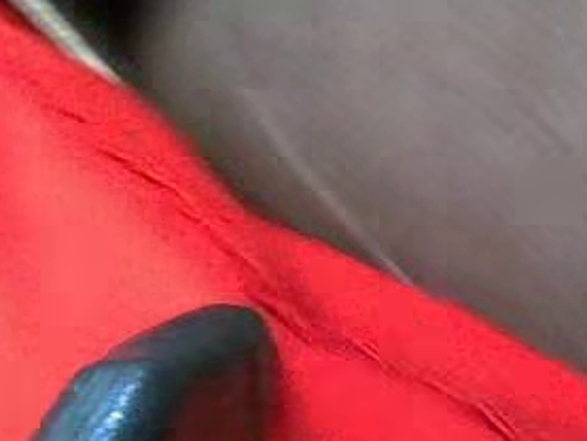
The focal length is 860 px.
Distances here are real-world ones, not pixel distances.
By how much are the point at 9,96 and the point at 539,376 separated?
0.100m

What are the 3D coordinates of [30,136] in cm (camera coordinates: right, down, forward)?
(-4.1, -1.3, 14.8)

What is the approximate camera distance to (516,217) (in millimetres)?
160

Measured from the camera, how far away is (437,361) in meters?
0.117

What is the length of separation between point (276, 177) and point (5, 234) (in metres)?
0.081

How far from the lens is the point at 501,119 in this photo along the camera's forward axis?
0.533 ft

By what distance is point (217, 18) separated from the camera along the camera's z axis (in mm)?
212

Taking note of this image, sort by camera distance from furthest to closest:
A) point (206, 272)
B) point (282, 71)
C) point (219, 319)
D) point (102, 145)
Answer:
1. point (282, 71)
2. point (102, 145)
3. point (206, 272)
4. point (219, 319)

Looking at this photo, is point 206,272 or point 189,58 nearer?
point 206,272

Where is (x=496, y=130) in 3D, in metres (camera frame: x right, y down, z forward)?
(0.039, -0.017, 0.163)

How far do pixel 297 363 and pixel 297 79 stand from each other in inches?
3.88

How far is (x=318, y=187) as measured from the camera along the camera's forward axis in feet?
0.644

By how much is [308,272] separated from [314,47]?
0.265 feet

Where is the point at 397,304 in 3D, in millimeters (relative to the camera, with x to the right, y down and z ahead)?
(15, 12, 124)

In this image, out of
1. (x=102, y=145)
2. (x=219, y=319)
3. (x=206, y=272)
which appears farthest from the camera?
(x=102, y=145)

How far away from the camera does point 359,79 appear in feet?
0.608

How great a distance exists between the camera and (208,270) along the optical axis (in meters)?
0.124

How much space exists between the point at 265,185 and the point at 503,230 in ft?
0.216

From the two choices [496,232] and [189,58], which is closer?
[496,232]

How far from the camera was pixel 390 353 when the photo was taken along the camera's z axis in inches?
4.61

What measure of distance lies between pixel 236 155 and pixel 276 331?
103 mm

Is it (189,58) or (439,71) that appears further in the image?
(189,58)

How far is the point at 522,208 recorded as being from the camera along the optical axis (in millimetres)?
159
